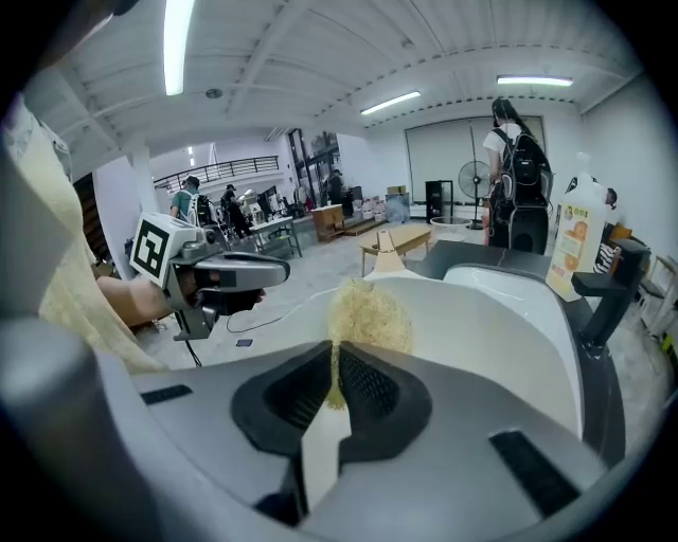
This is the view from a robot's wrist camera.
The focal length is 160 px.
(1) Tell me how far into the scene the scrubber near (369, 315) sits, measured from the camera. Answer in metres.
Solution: Approximately 0.12 m.
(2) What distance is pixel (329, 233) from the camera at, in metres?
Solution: Approximately 3.63 m.
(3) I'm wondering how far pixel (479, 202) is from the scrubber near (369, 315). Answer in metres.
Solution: Approximately 4.54 m.
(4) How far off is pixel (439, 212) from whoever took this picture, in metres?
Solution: Approximately 3.52 m.
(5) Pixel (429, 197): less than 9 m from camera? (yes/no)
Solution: Yes.
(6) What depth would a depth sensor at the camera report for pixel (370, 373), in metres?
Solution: Approximately 0.08 m.
